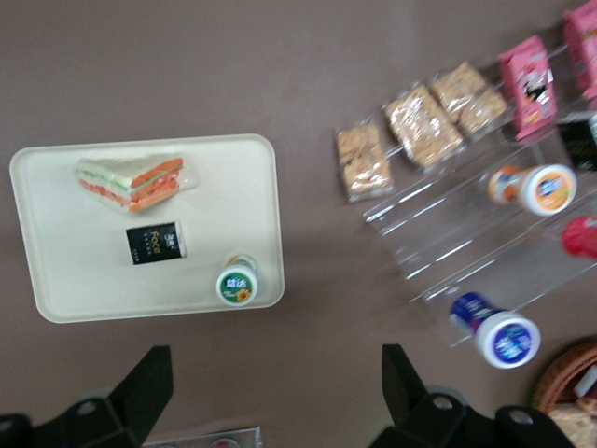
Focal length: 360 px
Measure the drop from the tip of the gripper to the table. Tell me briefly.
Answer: The fingertips are 40.6 centimetres off the table.
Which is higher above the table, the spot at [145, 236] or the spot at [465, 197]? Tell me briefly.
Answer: Of the spot at [145, 236] and the spot at [465, 197], the spot at [145, 236] is higher.
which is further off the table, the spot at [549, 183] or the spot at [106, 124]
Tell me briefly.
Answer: The one that's higher is the spot at [549, 183].
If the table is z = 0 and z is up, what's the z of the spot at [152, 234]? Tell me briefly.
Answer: The spot at [152, 234] is 2.9 centimetres above the table.
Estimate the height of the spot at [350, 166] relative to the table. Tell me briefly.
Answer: The spot at [350, 166] is 4.6 centimetres above the table.
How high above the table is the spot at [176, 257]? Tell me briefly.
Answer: Measured up from the table, the spot at [176, 257] is at 2.5 centimetres.
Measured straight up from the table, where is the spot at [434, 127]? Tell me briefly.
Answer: Relative to the table, the height of the spot at [434, 127] is 4.3 centimetres.
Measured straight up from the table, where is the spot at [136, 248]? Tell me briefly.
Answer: Relative to the table, the height of the spot at [136, 248] is 3.0 centimetres.
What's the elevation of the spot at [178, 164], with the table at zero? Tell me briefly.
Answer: Relative to the table, the height of the spot at [178, 164] is 1.5 centimetres.
